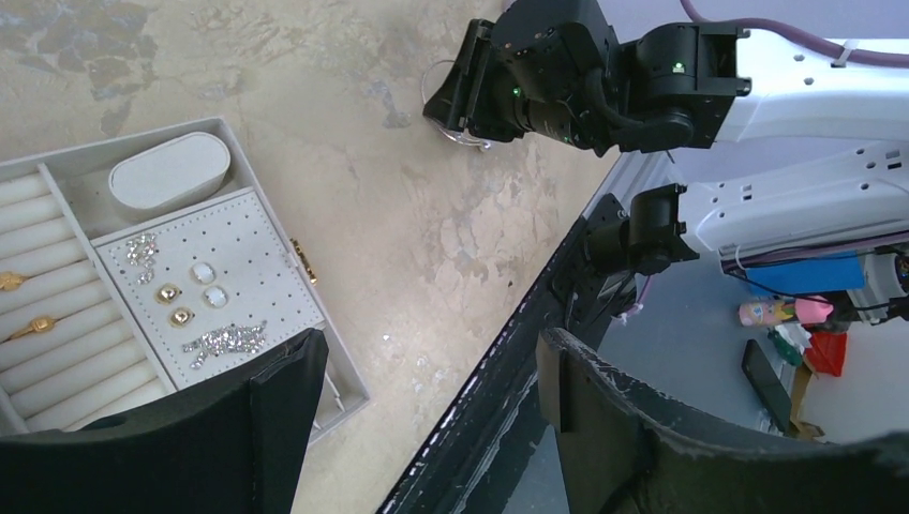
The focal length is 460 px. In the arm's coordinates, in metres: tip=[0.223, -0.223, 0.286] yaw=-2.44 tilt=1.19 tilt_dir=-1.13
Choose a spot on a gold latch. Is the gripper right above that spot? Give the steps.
Gold latch: pixel (295, 243)
Going straight down, the gripper lands at: (261, 372)
Gap right in the picture: about -0.003 m
Gap up in the picture: about 0.088 m
Picture right, in the arm's axes = (cos(yaw), sin(yaw)) = (cos(-2.44), sin(-2.44)) = (-0.764, -0.645)
Picture up, in the arm's axes = (-sin(yaw), cos(yaw)) = (0.645, -0.764)
Move = gap right * picture right + gap up * picture up = -0.003 * (-0.764, -0.645) + 0.088 * (0.645, -0.764) = (0.059, -0.065) m
Target = tip + move = (0.223, -0.223) + (0.059, -0.065) = (0.282, -0.288) m
Distance to move = sqrt(0.059^2 + (-0.065)^2) = 0.088 m
Lined up (within 0.02 m)? 0.088 >= 0.02, so no
